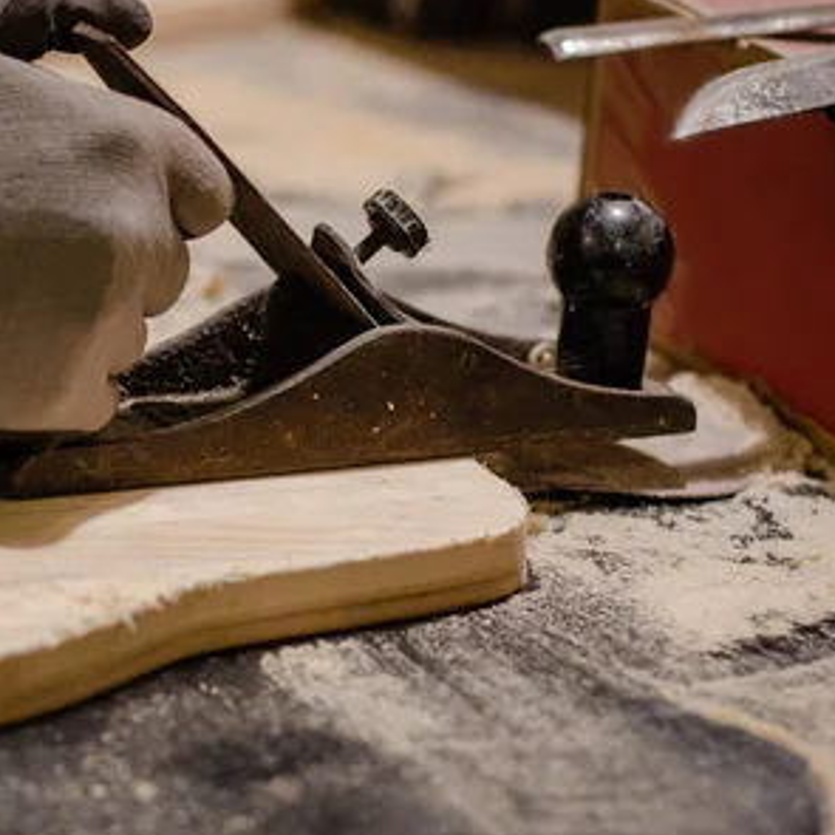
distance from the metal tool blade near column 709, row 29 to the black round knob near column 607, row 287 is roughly 123 mm
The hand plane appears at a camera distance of 827 mm.
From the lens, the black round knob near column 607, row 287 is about 872 mm away.
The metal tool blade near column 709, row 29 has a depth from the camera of 941 mm.
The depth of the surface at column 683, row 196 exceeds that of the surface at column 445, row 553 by 184 mm.
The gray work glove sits 768 mm from the camera.
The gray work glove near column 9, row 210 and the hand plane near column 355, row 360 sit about 125 mm from each other.
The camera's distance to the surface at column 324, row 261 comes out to 839 mm.
